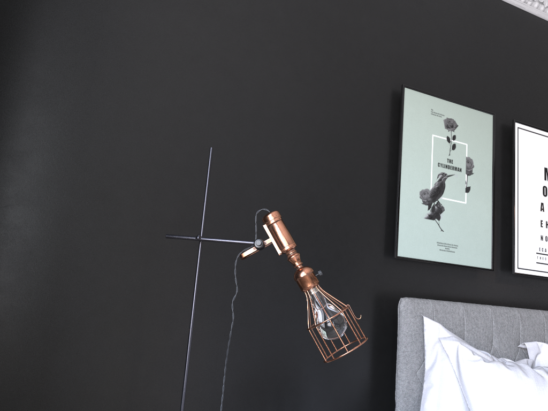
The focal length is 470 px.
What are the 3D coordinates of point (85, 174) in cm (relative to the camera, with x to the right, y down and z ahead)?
(-86, -19, 216)

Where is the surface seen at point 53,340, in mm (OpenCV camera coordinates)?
(-940, 536, 2026)

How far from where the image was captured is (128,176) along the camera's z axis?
2.23 m

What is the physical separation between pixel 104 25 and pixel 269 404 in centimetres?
202

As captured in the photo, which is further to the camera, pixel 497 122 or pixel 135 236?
pixel 497 122

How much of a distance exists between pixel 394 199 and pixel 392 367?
3.23 ft

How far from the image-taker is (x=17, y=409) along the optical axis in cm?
194

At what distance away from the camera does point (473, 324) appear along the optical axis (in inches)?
110

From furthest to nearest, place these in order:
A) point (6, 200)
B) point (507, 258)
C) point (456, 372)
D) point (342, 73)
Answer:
point (507, 258)
point (342, 73)
point (456, 372)
point (6, 200)

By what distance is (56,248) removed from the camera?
2071mm

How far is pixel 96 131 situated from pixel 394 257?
1.74 metres

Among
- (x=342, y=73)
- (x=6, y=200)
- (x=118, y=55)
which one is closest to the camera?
(x=6, y=200)

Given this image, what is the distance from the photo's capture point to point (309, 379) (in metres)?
2.50

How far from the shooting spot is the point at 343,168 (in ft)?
9.00

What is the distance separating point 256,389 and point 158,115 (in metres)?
1.44

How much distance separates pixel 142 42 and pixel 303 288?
1489 millimetres

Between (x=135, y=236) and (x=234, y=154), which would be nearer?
(x=135, y=236)

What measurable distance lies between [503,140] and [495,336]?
1370 mm

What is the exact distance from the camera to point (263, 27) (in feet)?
8.63

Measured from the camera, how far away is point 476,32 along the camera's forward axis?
3.34m

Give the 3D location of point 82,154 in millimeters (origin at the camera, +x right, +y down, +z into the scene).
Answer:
(-871, -274, 2161)

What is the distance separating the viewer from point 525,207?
3265mm

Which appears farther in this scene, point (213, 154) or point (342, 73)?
point (342, 73)
